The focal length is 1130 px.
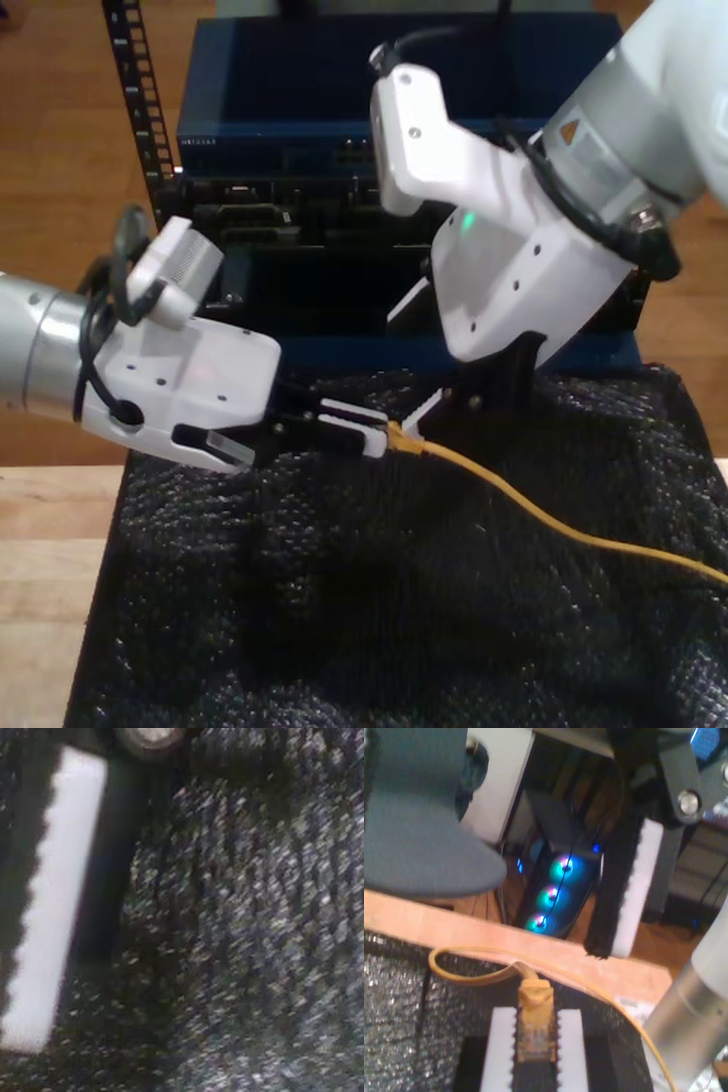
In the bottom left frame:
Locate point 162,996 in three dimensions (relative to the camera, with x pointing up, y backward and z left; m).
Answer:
(-0.031, -0.416, 0.007)

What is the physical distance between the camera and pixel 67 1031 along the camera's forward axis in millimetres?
412

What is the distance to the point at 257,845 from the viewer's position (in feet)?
1.389

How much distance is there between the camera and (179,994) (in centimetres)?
41.7

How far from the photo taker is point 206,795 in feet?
1.389

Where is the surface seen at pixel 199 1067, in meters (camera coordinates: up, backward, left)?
(-0.056, -0.415, -0.006)

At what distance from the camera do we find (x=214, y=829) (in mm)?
423

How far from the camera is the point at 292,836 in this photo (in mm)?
424

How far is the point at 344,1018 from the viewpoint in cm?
42.1

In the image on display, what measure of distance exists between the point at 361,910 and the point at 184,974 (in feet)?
0.228

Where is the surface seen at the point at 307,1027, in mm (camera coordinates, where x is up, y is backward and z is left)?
(-43, -420, -45)

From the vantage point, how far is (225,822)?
0.423 metres

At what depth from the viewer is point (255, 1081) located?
1.366ft
